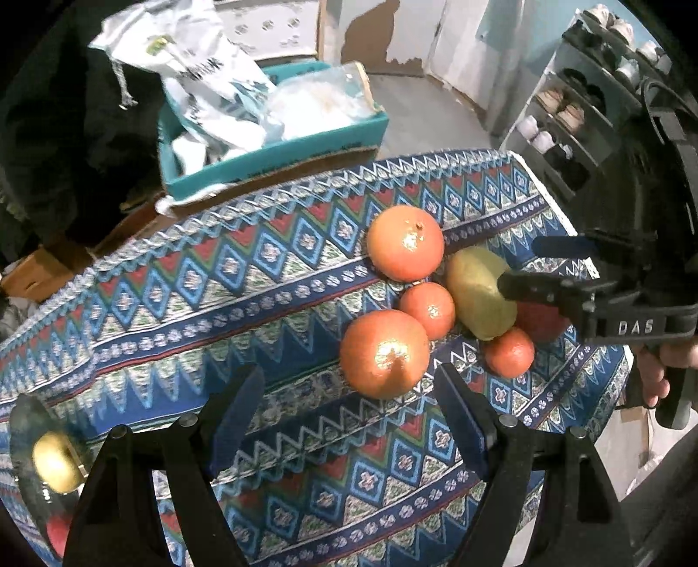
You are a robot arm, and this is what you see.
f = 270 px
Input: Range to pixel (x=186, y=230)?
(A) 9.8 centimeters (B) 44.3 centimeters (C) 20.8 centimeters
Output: C
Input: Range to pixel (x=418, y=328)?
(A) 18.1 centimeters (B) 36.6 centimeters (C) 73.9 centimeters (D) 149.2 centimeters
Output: A
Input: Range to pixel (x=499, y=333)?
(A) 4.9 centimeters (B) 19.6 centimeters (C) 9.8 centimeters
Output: B
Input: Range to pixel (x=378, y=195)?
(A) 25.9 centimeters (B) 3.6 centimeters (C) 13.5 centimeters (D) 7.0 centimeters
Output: A
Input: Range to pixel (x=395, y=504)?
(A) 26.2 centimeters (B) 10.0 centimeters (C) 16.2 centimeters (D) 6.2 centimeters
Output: C
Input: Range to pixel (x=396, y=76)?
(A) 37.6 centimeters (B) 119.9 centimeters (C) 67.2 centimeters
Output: B
